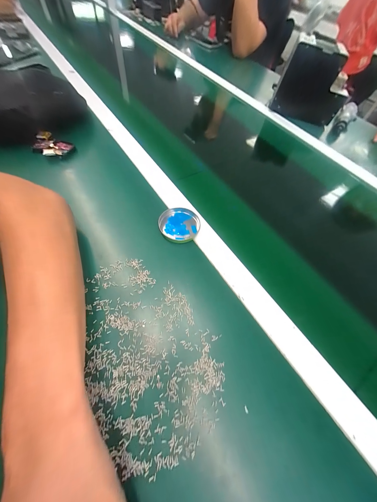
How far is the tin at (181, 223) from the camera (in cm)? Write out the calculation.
Edges: (158, 224), (200, 224)
True span ≈ 6.9 cm
Span in the image = 200 - 158 = 42 px
Focal length ≈ 190 px
Distance from the camera = focal length · true span / span in the image = 190 · 6.9 / 42 = 31.2 cm
